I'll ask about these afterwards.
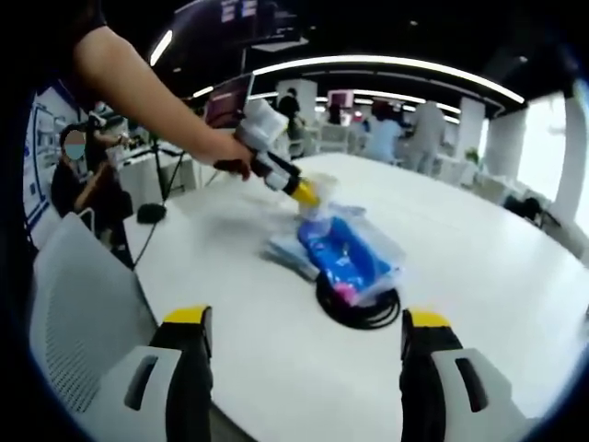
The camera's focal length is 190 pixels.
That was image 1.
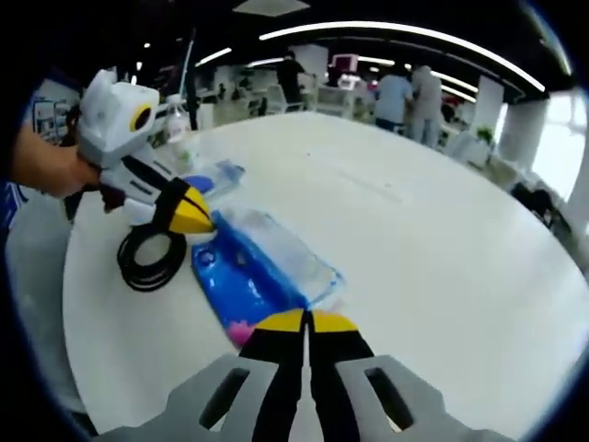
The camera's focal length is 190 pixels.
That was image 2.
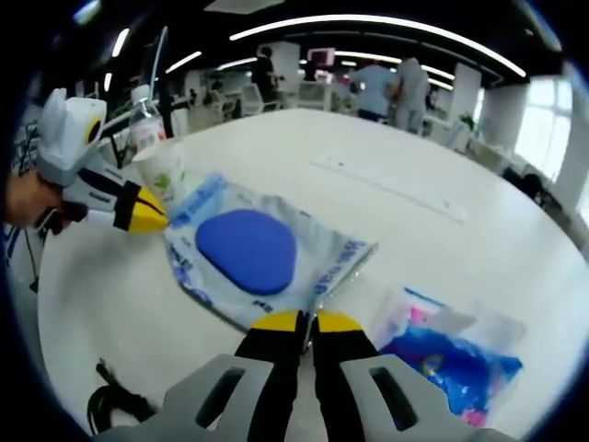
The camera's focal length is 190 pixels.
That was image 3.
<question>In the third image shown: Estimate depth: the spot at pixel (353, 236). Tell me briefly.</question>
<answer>0.20m, roughly.</answer>
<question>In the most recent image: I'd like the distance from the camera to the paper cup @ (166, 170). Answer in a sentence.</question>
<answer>The depth is 0.19m.</answer>
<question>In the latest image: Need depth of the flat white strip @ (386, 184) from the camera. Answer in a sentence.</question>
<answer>The camera is 0.29m from the flat white strip @ (386, 184).</answer>
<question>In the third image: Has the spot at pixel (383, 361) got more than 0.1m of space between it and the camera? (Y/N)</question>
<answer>N.</answer>
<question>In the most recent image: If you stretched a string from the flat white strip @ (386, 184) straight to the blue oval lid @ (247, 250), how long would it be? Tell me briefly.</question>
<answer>About 0.24m.</answer>
